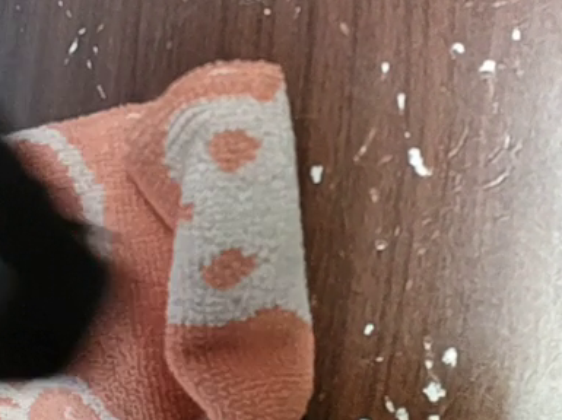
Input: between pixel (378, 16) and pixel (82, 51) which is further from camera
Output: Pixel (82, 51)
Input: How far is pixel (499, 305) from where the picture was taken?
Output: 91 millimetres
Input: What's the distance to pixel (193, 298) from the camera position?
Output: 80 millimetres
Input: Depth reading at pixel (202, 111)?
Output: 82 millimetres
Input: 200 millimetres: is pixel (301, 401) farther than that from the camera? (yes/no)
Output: No
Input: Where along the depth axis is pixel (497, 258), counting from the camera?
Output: 92 millimetres
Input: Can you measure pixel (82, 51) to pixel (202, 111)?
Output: 63 millimetres
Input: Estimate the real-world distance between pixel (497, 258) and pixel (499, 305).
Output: 9 millimetres
